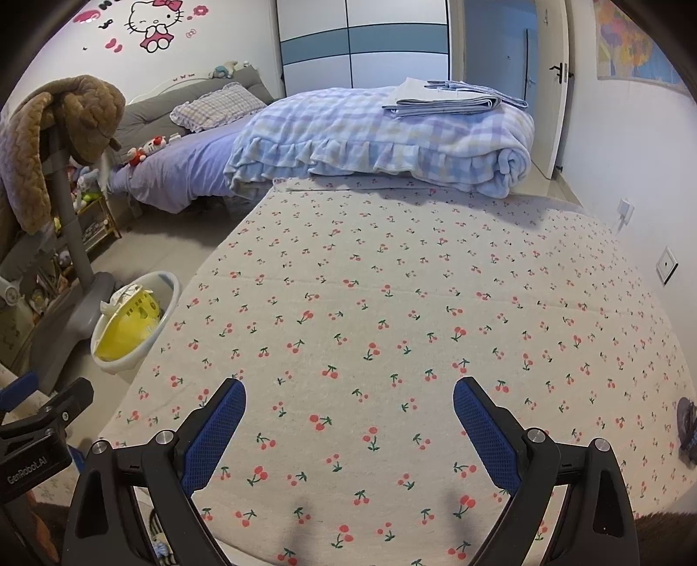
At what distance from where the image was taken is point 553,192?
1379 millimetres

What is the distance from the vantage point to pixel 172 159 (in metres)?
0.791

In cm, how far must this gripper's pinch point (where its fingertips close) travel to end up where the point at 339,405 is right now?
8.6

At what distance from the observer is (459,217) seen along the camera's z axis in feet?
1.290

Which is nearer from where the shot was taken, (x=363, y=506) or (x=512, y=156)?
(x=363, y=506)

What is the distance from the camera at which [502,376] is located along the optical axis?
0.208 meters

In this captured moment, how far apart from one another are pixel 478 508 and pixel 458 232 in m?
0.348

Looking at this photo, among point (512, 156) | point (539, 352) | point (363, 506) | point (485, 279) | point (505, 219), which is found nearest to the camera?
point (363, 506)

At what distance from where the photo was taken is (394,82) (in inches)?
67.31

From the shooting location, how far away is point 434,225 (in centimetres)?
37.7

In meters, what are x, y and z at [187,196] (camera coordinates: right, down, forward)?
(-0.652, -0.441, 0.865)

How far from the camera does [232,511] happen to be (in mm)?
140

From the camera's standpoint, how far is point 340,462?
0.563 ft

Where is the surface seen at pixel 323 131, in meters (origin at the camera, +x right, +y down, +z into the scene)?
(-0.054, -0.352, 0.456)

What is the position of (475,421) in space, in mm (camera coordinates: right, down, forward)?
(48, 44, 88)

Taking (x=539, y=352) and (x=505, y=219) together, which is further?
(x=505, y=219)

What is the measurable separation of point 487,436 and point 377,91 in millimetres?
655

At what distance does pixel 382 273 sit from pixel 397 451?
196 mm

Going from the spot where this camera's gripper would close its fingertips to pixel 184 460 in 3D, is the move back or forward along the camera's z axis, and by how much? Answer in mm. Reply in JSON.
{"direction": "back", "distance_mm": 72}

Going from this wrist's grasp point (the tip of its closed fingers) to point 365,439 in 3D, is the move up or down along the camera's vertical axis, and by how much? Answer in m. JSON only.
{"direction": "down", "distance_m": 0.063}

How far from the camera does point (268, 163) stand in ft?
1.701

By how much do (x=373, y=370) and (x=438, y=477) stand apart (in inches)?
4.14

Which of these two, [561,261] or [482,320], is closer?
[482,320]

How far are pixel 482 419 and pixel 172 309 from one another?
1.131ft

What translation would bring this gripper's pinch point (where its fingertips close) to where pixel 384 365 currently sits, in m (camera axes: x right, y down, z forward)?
(0.028, 0.014, 0.098)

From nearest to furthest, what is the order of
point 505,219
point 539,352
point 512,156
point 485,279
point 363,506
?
point 363,506, point 539,352, point 485,279, point 512,156, point 505,219

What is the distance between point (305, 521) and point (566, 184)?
2266 millimetres
